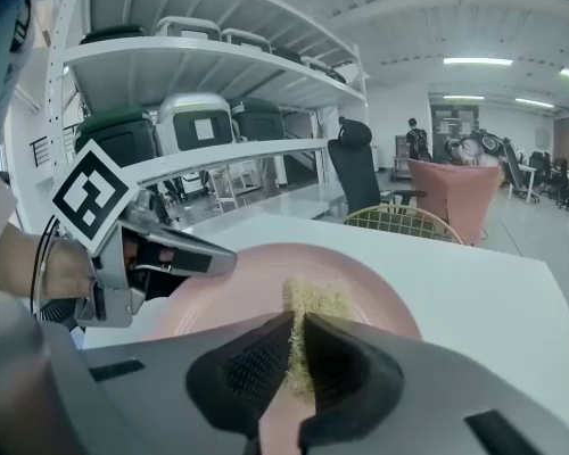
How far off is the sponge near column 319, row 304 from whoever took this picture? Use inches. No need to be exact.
It's about 5 inches away.

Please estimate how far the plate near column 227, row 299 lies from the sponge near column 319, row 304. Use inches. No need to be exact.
~5 inches

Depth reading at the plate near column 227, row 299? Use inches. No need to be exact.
That's 8 inches.

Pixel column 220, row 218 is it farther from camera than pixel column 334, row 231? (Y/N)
Y

